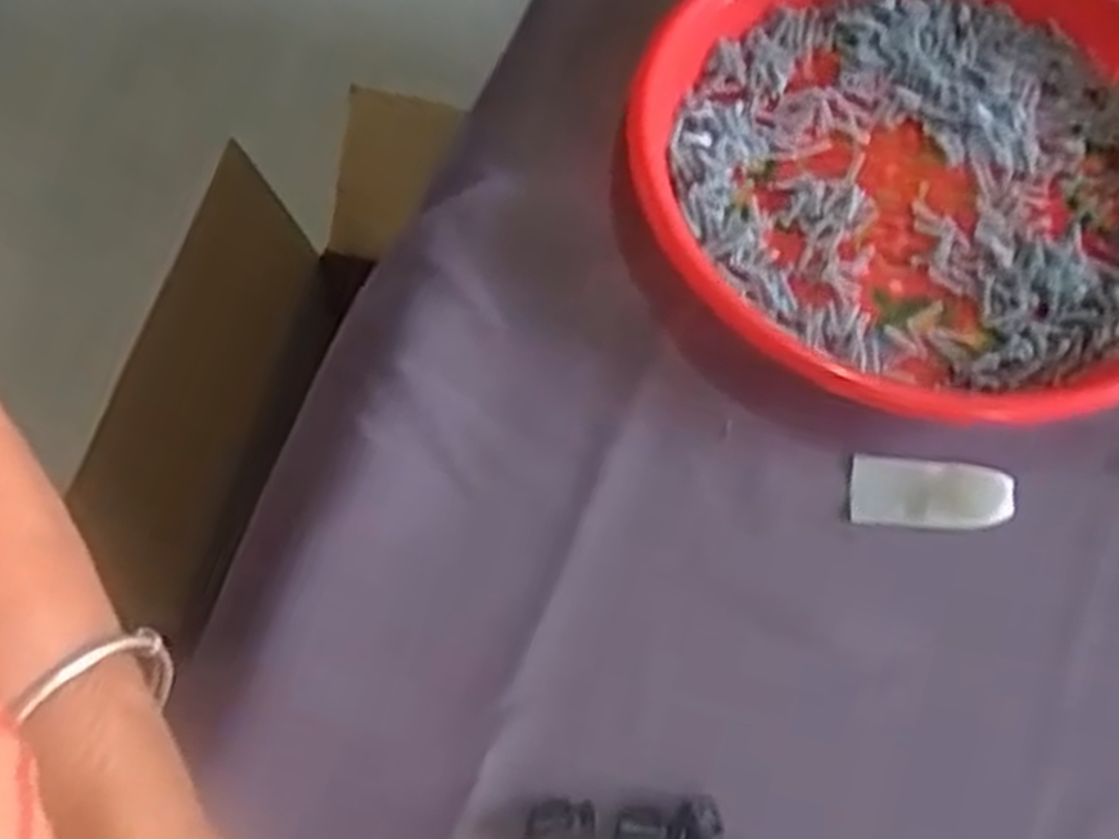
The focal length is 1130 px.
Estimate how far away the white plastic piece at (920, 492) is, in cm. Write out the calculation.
Opposite edges: (845, 489), (1015, 502)
True span ≈ 6.1 cm
Span in the image = √((1015 − 845)² + (502 − 489)²) = 170 px
Distance from the camera = focal length × true span / span in the image = 1130 × 6.1 / 170 = 40.5 cm
